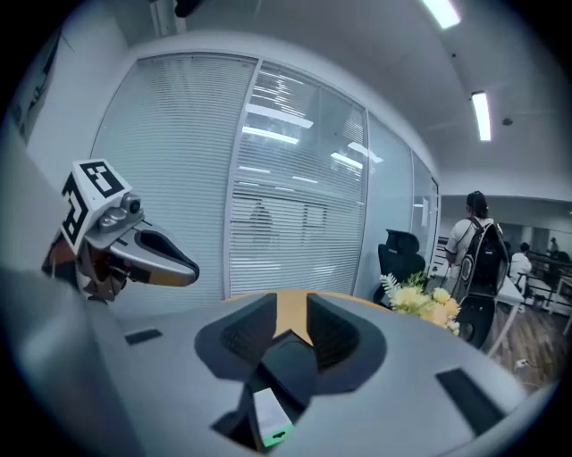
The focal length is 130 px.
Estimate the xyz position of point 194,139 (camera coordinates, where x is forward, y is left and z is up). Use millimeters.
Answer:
(595, 537, 498)

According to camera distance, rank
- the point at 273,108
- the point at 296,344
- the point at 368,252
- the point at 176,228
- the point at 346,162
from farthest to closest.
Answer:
the point at 368,252 > the point at 346,162 > the point at 273,108 > the point at 176,228 > the point at 296,344

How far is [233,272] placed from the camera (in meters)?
0.771

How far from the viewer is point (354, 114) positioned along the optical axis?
1.004 metres

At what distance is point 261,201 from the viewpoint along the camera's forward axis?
79.0 cm

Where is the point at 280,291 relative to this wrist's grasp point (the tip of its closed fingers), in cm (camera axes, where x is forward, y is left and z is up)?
(65.2, 4.5, -33.2)

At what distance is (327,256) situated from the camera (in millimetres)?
1045

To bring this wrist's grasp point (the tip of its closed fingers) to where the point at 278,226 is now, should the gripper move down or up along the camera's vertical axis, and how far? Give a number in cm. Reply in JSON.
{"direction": "up", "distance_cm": 5.8}

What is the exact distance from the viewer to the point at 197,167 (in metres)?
0.628

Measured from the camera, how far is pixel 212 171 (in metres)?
0.661

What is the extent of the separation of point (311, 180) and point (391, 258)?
0.959m

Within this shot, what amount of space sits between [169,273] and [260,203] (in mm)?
709

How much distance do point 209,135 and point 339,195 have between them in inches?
38.53

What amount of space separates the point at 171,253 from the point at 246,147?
30.60 inches

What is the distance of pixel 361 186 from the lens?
1.105 metres

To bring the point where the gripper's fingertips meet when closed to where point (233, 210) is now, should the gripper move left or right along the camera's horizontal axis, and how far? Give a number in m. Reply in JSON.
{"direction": "left", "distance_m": 0.307}

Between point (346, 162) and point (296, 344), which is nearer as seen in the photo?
point (296, 344)

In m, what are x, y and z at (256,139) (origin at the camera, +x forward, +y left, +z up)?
(0.729, 0.195, 0.535)

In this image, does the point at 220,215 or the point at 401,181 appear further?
the point at 401,181

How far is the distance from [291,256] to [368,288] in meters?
1.106

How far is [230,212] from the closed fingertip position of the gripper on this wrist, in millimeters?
703

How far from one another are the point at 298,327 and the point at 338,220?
81.3 cm

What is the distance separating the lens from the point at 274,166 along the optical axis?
0.794 m

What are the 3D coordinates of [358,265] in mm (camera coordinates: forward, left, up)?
(1193, -675, -373)

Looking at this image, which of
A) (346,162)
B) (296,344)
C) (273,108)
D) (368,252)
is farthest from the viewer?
(368,252)

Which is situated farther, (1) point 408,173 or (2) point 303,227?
(1) point 408,173

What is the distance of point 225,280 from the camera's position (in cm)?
74.1
